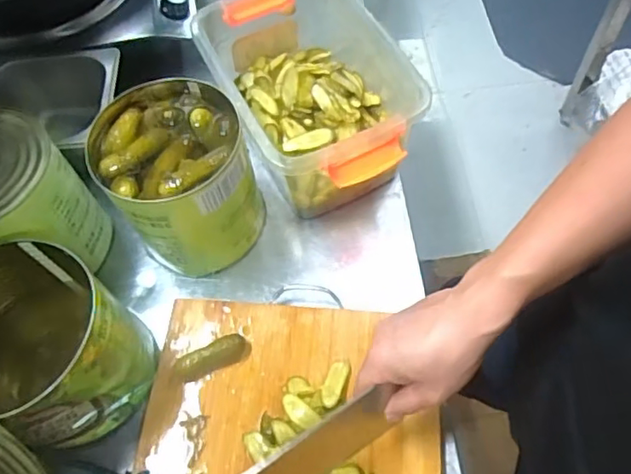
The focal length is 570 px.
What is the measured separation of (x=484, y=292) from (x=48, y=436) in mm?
447

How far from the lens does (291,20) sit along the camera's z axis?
2.412 feet

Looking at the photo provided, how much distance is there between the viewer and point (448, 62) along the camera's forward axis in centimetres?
176.4

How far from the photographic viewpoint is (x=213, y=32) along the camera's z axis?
0.709 m

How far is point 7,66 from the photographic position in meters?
0.722

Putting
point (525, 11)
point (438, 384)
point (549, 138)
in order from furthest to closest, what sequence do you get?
point (525, 11)
point (549, 138)
point (438, 384)

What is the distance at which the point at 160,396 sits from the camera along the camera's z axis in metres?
0.618

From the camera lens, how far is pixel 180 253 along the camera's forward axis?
649 mm

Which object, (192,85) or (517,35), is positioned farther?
(517,35)

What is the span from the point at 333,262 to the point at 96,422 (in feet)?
0.991

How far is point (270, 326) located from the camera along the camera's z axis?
0.637 meters

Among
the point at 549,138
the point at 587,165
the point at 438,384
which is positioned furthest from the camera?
the point at 549,138

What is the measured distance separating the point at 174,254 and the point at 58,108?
0.307m

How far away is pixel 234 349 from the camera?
625 mm

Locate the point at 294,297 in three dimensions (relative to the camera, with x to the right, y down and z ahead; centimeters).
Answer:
(-2.4, 6.8, 67.0)

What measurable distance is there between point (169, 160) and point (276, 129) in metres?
0.153

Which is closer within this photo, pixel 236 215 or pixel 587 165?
pixel 587 165

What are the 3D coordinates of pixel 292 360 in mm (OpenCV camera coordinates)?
(-23, 129, 622)

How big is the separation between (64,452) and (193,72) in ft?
1.626

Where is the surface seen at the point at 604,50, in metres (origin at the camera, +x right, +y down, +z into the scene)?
(0.729, -0.469, 1.375)

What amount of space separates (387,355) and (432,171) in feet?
3.915

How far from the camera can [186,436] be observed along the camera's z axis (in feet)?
1.949

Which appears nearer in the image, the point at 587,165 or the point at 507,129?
the point at 587,165
